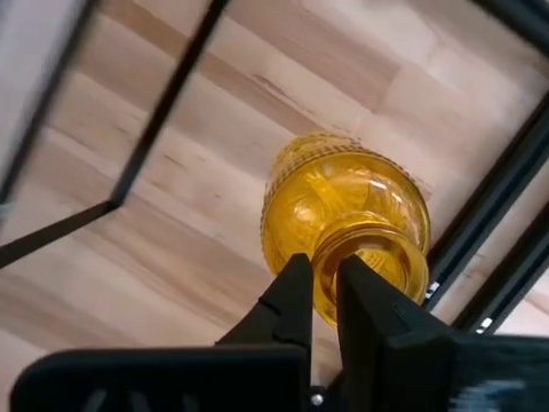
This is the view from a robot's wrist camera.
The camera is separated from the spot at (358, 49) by 26.2 cm.
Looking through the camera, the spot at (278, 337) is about 6.1 cm away.
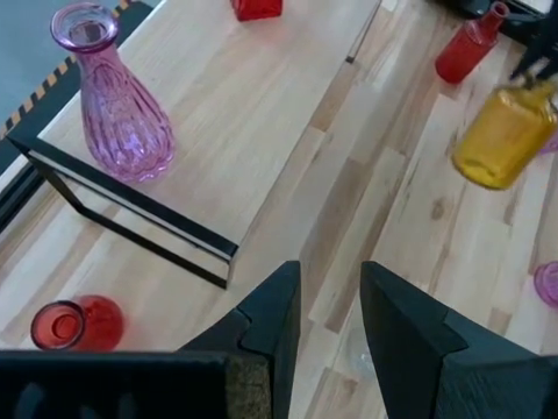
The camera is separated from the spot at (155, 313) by 44.1 cm.
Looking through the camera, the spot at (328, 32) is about 42.7 cm away.
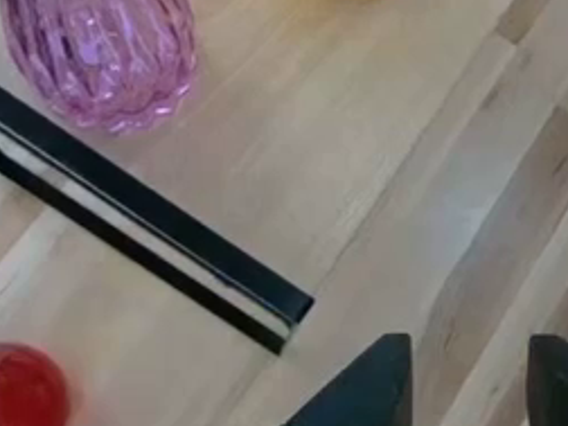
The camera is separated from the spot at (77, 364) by 43.7 cm.
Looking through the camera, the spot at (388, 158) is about 31.8 cm away.
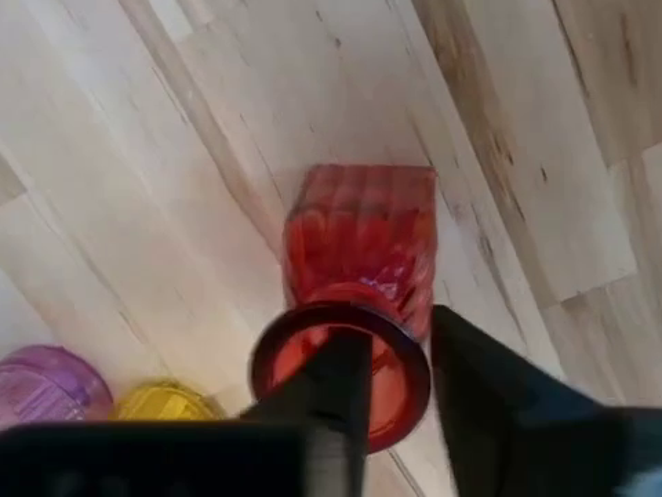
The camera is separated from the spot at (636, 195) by 17.2 cm.
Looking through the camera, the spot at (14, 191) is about 20.8 cm away.
